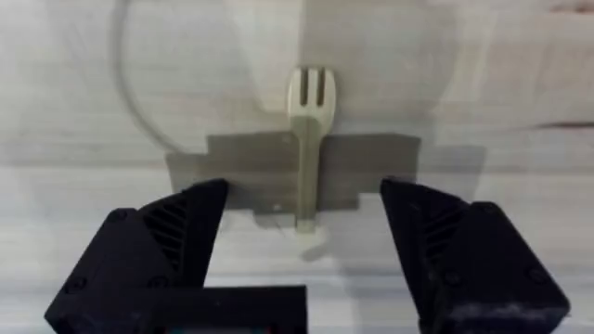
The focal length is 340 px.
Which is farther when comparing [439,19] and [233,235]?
[233,235]

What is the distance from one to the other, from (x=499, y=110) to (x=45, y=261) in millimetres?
308

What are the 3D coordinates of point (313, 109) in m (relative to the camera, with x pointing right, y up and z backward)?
(0.007, 0.028, -0.181)

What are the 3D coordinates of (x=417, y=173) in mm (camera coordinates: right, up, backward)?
(71, -7, -208)

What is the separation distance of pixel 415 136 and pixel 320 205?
0.235ft

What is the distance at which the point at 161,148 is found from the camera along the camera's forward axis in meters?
0.195

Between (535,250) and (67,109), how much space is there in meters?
0.313

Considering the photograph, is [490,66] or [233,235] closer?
[490,66]

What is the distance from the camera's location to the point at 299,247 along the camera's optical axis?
0.235m

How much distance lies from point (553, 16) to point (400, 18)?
0.246ft

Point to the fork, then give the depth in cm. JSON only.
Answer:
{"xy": [308, 139], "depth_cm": 18.9}

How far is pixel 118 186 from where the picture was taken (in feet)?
0.681

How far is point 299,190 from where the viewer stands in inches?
8.21

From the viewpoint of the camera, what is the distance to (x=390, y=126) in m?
0.192

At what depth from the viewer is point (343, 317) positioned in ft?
0.898

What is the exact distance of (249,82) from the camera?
0.178 m

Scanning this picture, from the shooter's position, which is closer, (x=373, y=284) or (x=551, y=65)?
(x=551, y=65)

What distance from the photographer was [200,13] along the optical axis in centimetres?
16.1
